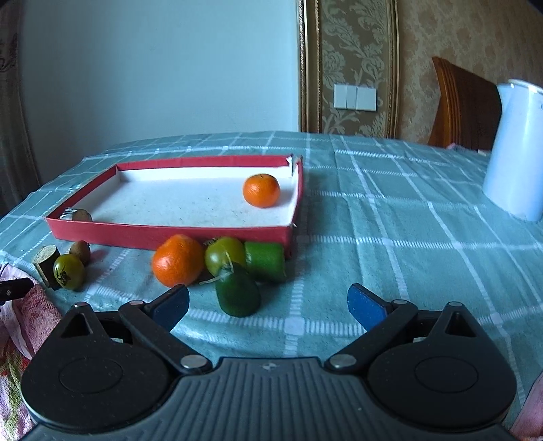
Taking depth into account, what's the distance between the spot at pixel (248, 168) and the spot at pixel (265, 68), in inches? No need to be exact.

25 in

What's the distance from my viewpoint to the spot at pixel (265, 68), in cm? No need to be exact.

80 cm

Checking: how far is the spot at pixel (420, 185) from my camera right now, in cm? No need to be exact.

36 cm

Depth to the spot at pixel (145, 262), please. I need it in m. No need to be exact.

0.23 m

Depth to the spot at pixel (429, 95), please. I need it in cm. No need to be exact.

87 cm

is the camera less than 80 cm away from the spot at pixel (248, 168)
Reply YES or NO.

YES

